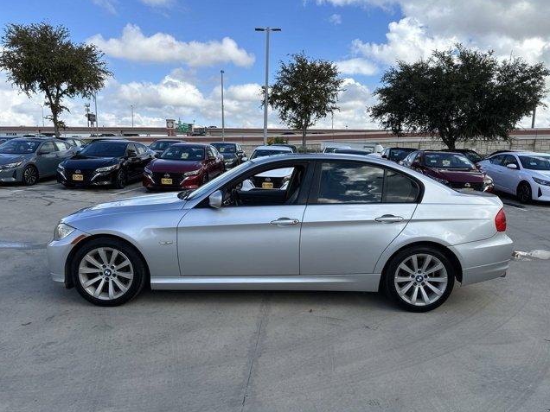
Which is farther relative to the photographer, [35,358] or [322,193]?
[322,193]

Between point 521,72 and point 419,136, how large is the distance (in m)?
22.2

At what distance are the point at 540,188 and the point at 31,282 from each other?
12.4 m

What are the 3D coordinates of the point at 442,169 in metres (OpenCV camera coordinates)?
(4.89, -1.06, 12.83)

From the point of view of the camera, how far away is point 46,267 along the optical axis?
5579 mm

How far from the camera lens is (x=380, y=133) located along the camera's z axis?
198ft

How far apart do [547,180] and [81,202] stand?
40.7 ft

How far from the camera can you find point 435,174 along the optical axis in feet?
41.2

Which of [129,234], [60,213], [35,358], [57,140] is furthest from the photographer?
[57,140]

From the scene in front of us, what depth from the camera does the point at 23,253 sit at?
617cm

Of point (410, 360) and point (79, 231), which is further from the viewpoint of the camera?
point (79, 231)

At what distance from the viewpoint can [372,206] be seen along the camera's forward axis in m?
4.22

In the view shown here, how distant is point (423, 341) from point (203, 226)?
7.19 ft

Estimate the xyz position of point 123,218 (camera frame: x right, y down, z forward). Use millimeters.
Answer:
(-1451, 124, 4203)

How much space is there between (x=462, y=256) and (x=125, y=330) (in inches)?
125

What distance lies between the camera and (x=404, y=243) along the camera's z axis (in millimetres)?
4160

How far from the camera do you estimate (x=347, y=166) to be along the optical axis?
172 inches

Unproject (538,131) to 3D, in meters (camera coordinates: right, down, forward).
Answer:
(29.40, -8.31, 49.08)

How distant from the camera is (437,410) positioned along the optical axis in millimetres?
2784

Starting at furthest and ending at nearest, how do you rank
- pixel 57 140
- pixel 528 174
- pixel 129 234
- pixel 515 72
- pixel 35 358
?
pixel 515 72, pixel 57 140, pixel 528 174, pixel 129 234, pixel 35 358

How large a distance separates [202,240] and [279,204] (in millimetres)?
811

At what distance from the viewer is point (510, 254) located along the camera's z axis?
440cm

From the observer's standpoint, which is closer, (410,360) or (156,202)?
(410,360)
